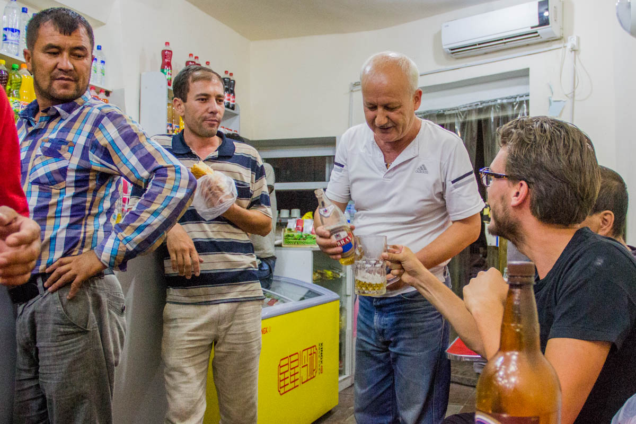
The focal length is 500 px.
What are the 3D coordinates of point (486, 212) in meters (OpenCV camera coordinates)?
(1.46, 0.00, 4.32)

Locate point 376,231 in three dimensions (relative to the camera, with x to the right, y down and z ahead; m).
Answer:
(0.20, 0.07, 1.72)

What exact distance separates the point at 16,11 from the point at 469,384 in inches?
164

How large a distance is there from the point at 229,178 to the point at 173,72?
109 inches

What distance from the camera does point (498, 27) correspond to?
428 centimetres

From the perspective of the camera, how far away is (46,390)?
132 cm

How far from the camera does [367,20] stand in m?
4.89

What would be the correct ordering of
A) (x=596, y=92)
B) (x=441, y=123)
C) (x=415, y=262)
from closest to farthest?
(x=415, y=262)
(x=596, y=92)
(x=441, y=123)

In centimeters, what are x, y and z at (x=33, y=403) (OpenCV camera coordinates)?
(-77, 52, 136)

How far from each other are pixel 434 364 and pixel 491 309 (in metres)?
0.82

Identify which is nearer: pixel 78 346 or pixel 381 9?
pixel 78 346

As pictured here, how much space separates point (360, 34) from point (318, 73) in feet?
1.90

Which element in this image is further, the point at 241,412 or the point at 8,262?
the point at 241,412

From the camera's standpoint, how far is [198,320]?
1816 millimetres

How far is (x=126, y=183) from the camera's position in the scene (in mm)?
3281

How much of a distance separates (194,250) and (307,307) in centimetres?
132

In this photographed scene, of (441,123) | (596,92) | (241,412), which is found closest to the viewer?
(241,412)

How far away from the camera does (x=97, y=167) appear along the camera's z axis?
4.55ft

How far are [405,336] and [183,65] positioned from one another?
361cm

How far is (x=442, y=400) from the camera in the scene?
161 centimetres

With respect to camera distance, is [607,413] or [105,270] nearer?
[607,413]

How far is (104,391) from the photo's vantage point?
54.9 inches

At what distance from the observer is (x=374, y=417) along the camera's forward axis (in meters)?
1.70
